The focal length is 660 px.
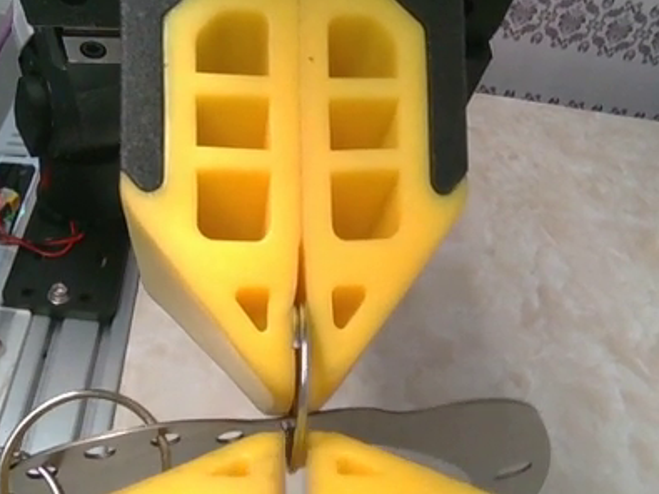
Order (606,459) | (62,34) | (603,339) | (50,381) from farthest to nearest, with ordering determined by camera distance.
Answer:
(603,339) > (606,459) > (50,381) > (62,34)

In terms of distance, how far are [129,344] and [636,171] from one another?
53.7 cm

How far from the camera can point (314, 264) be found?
9.2cm

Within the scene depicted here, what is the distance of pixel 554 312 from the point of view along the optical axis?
1.677ft

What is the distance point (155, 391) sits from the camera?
0.385m

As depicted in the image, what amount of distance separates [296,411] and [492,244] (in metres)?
0.478

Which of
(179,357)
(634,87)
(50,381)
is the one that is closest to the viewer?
(50,381)

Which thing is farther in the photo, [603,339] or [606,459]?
[603,339]

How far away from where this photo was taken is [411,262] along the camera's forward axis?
9.5 centimetres

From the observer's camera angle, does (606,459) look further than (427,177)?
Yes

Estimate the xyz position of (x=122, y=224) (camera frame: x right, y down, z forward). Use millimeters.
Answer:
(-144, -16, 448)

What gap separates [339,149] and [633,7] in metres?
0.767

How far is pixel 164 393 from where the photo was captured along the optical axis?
38.5cm

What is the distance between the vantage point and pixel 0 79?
1.801 ft

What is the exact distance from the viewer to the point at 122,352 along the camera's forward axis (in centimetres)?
39.9

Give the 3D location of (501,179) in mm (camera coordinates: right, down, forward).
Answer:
(159, -63, 617)

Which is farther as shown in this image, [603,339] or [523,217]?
[523,217]

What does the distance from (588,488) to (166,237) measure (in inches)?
15.68

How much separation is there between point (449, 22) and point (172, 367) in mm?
337

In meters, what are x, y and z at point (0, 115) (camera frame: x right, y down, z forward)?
(-0.269, -0.107, 0.517)

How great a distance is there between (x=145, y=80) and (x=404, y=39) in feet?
0.127

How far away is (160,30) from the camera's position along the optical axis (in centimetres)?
9.2

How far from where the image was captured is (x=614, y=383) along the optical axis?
0.476m
